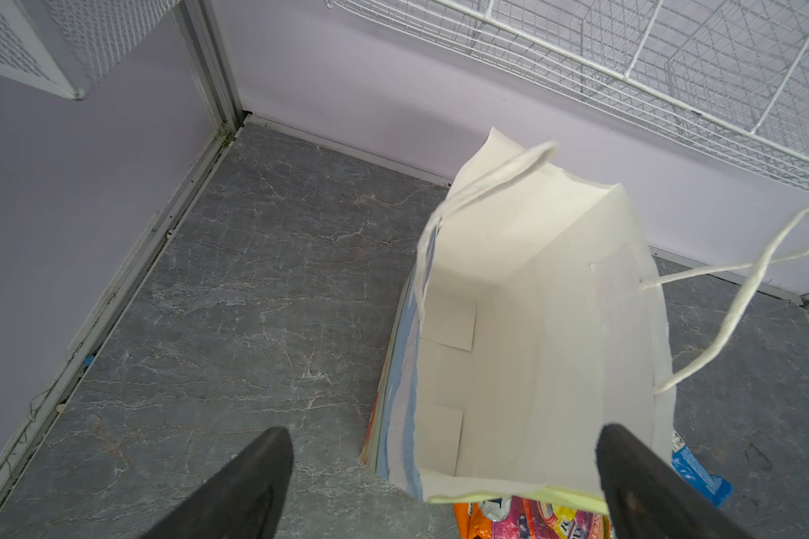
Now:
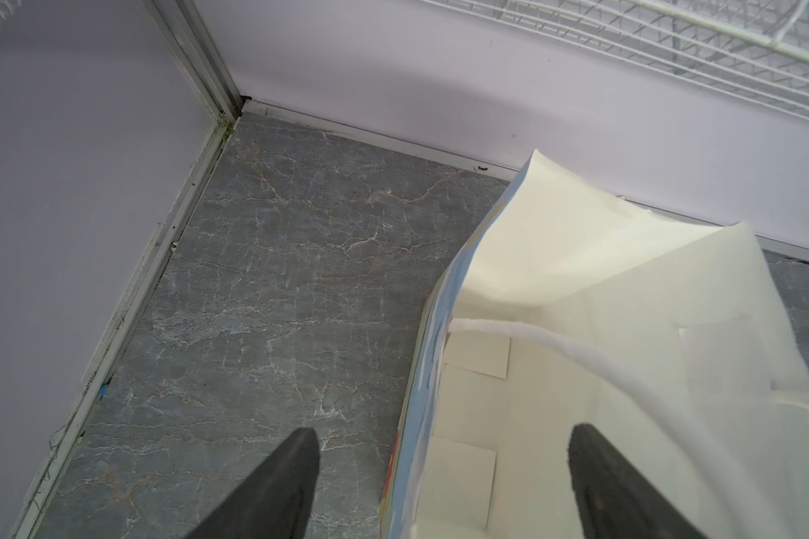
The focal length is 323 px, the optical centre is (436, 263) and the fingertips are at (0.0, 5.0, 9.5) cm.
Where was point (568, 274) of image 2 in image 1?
[518, 239]
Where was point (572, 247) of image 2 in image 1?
[518, 209]
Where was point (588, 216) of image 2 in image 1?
[525, 175]
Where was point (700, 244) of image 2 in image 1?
[599, 205]
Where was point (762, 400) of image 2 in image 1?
[635, 291]
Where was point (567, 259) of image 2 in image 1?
[516, 223]
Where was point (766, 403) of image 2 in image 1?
[637, 292]
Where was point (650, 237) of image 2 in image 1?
[568, 197]
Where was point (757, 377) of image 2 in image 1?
[632, 277]
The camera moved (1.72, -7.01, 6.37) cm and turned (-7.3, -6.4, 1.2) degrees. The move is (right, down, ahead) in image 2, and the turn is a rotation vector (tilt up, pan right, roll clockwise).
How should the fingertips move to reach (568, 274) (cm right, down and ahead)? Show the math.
Match in image 1: (518, 239)
Lens distortion: small
Corrected for the turn = (518, 239) rotated by (7.3, 6.4, -1.2) degrees = (559, 193)
Parallax in y = 193 − 274 = -81 px
Pixels from centre = 193 − 263 = -70 px
Depth = (focal length × move down − pixels from centre × move ahead) / parallax = (323 × (-7.01) − (-70) × 6.37) / (-81) = (-2264.23 − (-445.9)) / (-81) = -1818.33 / (-81) = 22.4 cm
Right of the camera = (x − centre x) × depth / focal length = (568 − 436) × 22.4 / 323 = 9.2 cm
Down from the camera = (y − centre y) × depth / focal length = (274 − 263) × 22.4 / 323 = 0.8 cm
Offset = (right, down, depth) − fingertips = (9.2, 0.8, 22.4) − (0.0, 5.0, 9.5) = (9.2, -4.2, 12.9) cm
Between the fingers? no
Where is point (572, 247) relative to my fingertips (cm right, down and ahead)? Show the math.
Match in image 1: (518, 209)
Lens distortion: small
Corrected for the turn = (518, 209) rotated by (7.3, 6.4, -1.2) degrees = (559, 160)
Parallax in y = 160 − 247 = -87 px
Pixels from centre = 160 − 263 = -103 px
Depth = (focal length × move down − pixels from centre × move ahead) / parallax = (323 × (-7.01) − (-103) × 6.37) / (-87) = (-2264.23 − (-656.11)) / (-87) = -1608.12 / (-87) = 18.5 cm
Right of the camera = (x − centre x) × depth / focal length = (572 − 436) × 18.5 / 323 = 7.8 cm
Down from the camera = (y − centre y) × depth / focal length = (247 − 263) × 18.5 / 323 = -0.9 cm
Offset = (right, down, depth) − fingertips = (7.8, -0.9, 18.5) − (0.0, 5.0, 9.5) = (7.8, -5.9, 9.0) cm
Between the fingers? no
